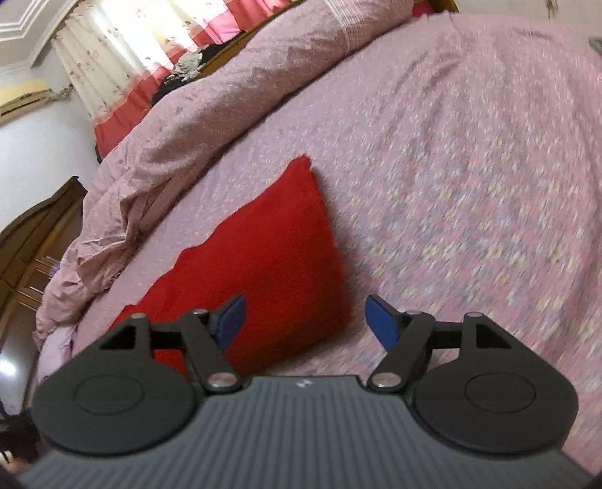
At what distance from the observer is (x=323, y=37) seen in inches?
22.23

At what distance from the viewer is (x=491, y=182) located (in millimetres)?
175

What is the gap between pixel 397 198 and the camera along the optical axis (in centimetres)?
22.8

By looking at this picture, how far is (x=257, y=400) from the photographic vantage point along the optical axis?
0.165 ft

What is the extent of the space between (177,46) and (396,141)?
2.796 m

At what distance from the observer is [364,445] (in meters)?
0.038

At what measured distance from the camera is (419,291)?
170 mm

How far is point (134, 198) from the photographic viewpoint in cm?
63.9

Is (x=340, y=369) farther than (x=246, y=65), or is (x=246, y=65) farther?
(x=246, y=65)

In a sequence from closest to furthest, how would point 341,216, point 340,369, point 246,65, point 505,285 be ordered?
point 505,285 < point 340,369 < point 341,216 < point 246,65

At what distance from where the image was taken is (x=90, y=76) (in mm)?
1797

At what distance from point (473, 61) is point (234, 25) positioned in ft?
8.115

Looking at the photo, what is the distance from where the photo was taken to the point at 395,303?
0.176 metres

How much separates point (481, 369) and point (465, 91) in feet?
1.022

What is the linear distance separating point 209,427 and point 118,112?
291.7 cm

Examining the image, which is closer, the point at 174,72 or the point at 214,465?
the point at 214,465

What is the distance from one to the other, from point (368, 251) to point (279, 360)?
0.110 m

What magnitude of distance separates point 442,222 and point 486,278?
5.7cm

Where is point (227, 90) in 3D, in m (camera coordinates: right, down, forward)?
(-0.188, -0.344, 0.596)

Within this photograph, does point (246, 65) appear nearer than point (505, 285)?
No

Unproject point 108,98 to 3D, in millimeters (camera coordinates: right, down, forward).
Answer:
(-1899, -1298, 1973)

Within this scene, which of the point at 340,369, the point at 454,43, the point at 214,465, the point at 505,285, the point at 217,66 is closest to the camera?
the point at 214,465

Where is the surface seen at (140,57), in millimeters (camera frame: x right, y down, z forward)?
(-1589, -1696, 1952)
